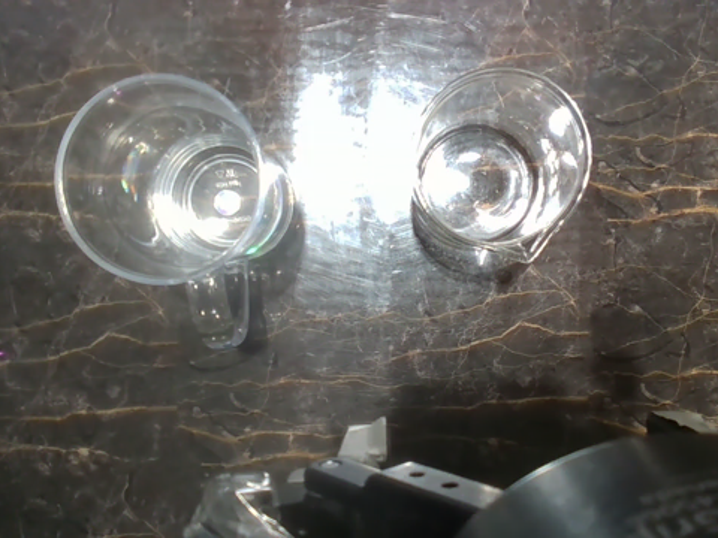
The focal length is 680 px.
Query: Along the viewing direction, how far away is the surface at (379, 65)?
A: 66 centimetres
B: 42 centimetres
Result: B: 42 centimetres
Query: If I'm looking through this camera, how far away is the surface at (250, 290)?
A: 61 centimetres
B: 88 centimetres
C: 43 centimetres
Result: C: 43 centimetres
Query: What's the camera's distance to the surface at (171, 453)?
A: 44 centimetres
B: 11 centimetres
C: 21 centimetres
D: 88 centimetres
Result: A: 44 centimetres
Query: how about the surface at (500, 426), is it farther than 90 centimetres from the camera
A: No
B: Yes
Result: A: No
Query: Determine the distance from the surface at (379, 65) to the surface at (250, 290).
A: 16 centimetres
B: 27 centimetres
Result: A: 16 centimetres
